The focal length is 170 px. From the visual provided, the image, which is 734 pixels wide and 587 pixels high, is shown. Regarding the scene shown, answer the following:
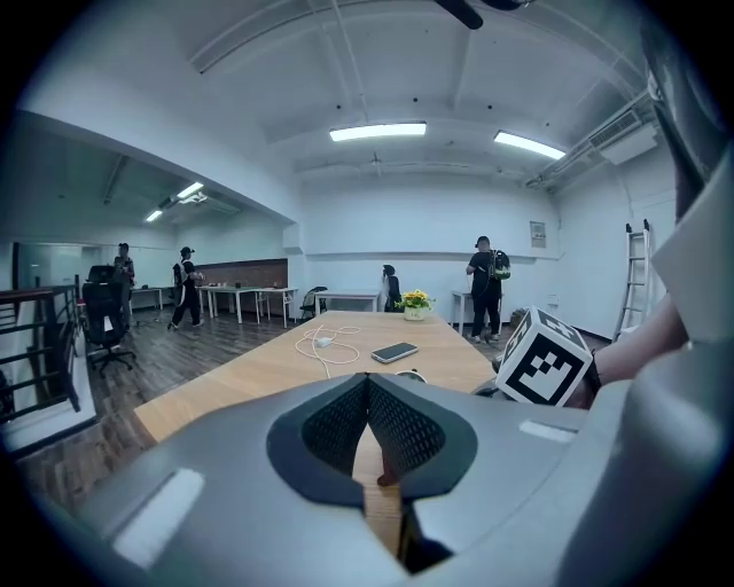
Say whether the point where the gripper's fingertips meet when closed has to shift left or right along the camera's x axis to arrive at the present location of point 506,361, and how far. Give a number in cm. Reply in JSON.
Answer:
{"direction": "right", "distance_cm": 12.2}

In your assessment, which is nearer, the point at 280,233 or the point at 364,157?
the point at 364,157

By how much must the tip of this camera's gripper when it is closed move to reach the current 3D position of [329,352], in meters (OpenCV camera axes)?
(-0.132, 0.164, 0.460)

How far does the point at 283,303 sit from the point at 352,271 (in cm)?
147.2

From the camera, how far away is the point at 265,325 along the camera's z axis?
10.339 feet

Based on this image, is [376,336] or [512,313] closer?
[376,336]

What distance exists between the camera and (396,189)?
305.8cm

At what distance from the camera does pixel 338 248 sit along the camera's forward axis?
3.367 meters

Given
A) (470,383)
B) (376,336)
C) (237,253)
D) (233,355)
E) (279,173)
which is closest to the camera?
(470,383)

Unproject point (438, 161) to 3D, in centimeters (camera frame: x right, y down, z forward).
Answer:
(128.0, -225.8, 249.3)

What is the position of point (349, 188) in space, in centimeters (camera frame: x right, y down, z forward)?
(-33.1, -204.4, 320.0)

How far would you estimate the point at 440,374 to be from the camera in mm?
422

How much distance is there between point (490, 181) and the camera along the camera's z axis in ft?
8.874

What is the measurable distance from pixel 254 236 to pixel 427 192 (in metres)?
3.962

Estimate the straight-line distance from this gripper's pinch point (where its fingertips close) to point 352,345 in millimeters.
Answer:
552

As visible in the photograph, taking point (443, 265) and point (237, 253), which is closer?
point (443, 265)

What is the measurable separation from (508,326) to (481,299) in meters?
1.454

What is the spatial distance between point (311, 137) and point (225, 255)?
365.0 cm

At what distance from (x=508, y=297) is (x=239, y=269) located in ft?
20.267

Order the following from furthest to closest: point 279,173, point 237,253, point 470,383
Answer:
1. point 237,253
2. point 279,173
3. point 470,383

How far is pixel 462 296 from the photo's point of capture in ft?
8.697

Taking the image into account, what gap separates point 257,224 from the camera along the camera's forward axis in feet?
11.806

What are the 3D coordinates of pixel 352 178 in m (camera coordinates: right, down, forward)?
(-0.264, -2.270, 3.166)

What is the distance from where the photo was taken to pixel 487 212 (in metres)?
2.797

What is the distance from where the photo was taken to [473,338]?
2378 millimetres

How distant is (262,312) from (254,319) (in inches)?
11.77

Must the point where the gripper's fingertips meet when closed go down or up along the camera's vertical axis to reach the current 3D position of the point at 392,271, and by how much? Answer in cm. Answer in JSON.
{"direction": "up", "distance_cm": 34.8}
